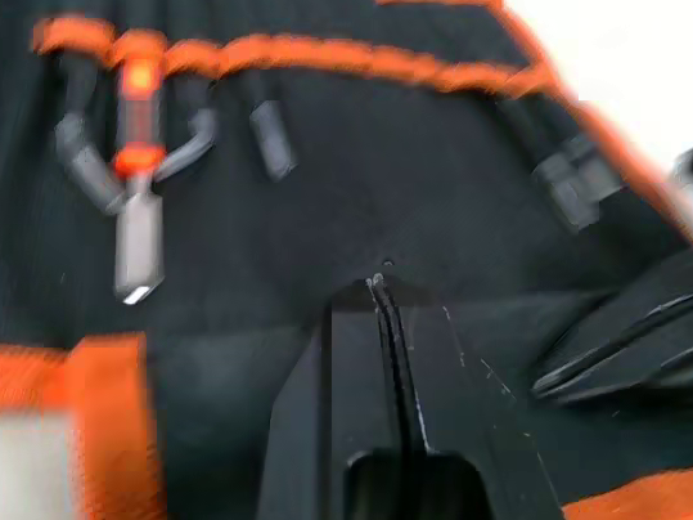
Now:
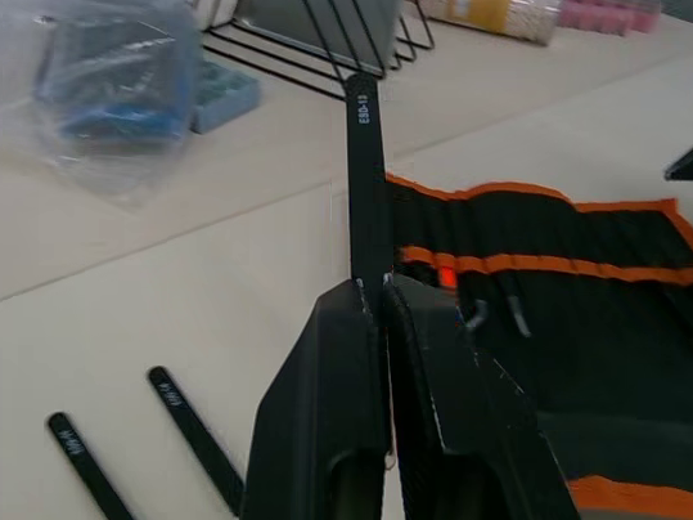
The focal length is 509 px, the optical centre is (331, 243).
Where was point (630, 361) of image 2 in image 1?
[451, 204]
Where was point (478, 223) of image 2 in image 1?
out of view
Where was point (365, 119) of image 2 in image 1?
moved
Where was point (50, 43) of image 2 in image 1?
out of view
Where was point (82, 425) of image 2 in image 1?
out of view
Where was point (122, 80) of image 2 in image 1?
out of view
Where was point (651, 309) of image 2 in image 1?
[479, 126]
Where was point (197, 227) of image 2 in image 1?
out of view
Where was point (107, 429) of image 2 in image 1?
out of view
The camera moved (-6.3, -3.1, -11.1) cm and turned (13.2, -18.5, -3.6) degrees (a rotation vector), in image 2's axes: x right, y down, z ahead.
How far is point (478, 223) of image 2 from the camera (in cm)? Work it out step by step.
Match in image 1: out of view, so can't triangulate
Depth ≈ 30.0 cm
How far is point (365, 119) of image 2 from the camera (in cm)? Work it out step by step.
Match in image 1: it moved, so can't triangulate
Depth ≈ 12.1 cm
